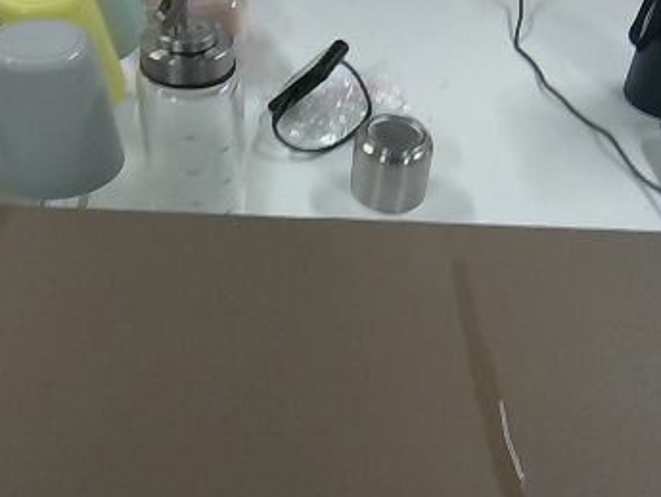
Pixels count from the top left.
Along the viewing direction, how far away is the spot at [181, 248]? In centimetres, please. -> That's 46.4cm.
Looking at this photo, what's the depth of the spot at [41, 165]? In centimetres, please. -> Approximately 50.7cm.
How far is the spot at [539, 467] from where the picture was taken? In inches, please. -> Looks like 15.0in.
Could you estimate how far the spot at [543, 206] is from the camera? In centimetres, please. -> It's roughly 66.5cm from the lens.
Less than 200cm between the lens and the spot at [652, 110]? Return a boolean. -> True
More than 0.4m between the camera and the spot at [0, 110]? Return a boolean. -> True
